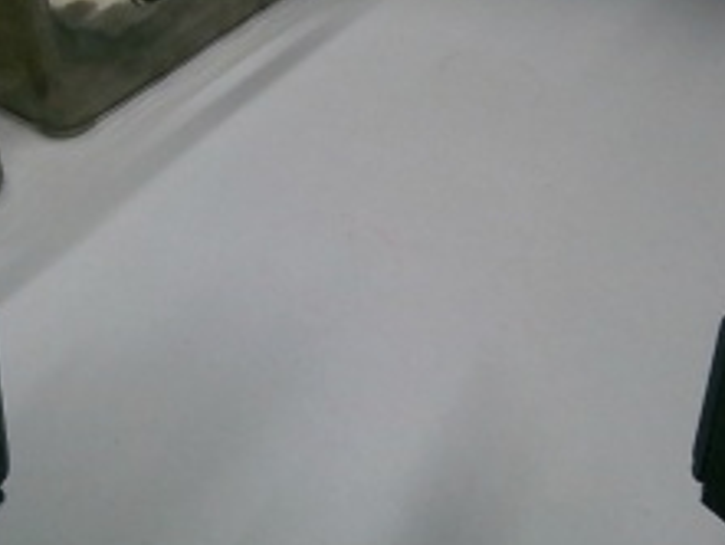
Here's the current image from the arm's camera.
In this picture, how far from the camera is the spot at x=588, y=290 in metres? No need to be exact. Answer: 0.21 metres.
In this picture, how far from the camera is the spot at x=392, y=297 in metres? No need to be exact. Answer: 0.19 metres.
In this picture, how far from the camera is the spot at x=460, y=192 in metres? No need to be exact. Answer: 0.23 metres.
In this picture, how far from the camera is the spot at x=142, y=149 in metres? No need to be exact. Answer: 0.22 metres.
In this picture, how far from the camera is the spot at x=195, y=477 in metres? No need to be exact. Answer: 0.15 metres.
